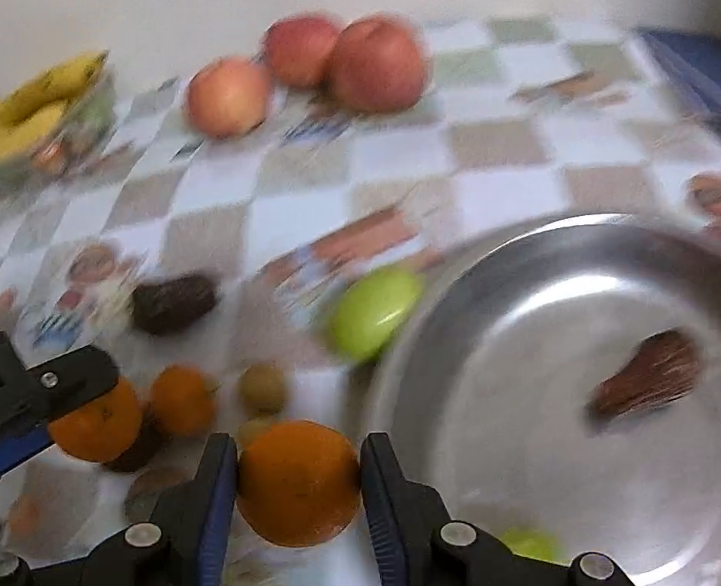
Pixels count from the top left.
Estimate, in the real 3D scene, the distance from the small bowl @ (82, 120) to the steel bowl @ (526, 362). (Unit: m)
0.460

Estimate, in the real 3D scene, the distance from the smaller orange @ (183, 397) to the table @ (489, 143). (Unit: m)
0.241

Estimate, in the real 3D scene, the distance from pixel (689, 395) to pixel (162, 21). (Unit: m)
0.554

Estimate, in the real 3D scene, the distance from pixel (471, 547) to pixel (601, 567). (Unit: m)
0.025

